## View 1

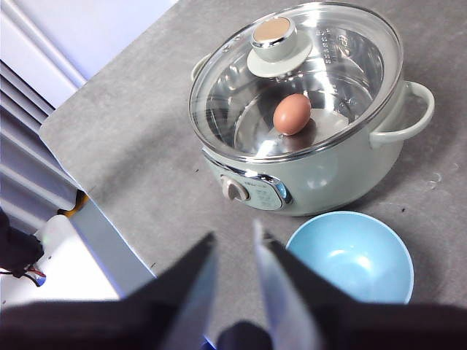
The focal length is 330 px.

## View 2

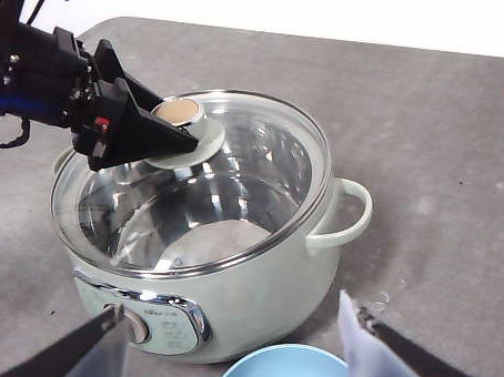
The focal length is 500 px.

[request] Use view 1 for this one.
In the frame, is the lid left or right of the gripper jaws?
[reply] Right
